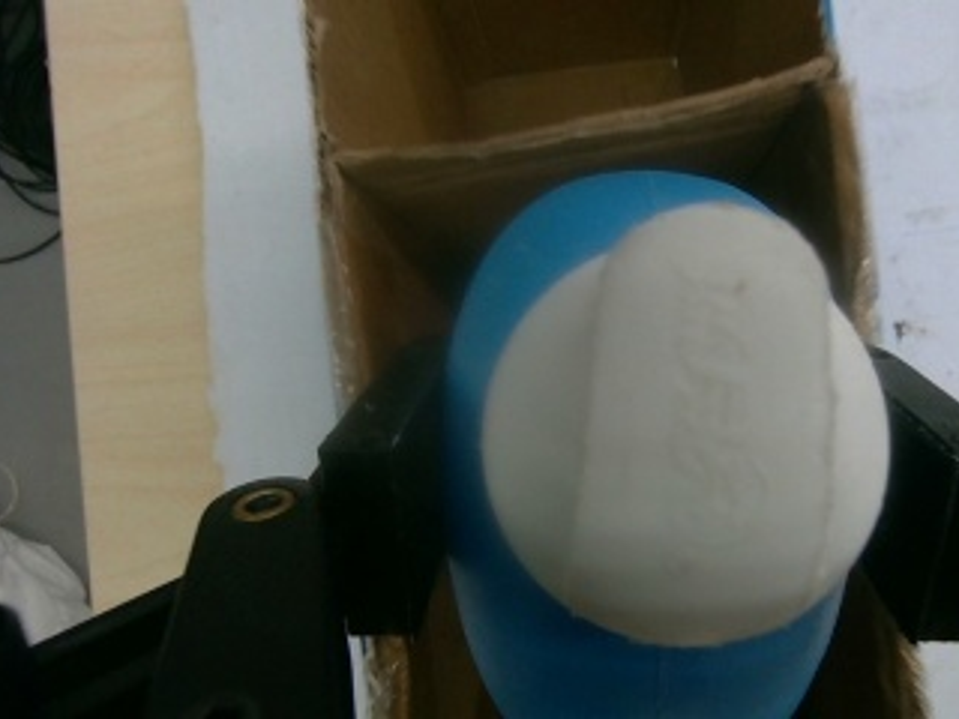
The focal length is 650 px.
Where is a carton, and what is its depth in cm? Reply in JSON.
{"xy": [489, 97], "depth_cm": 28.6}
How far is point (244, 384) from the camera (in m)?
0.299
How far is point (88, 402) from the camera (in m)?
0.314
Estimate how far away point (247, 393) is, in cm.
29.8
